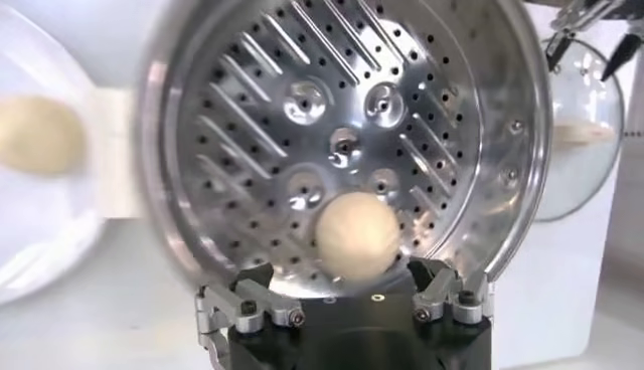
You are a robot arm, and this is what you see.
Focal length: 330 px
Q: How broad is the bun? Roughly is fine.
A: Roughly 7 cm.
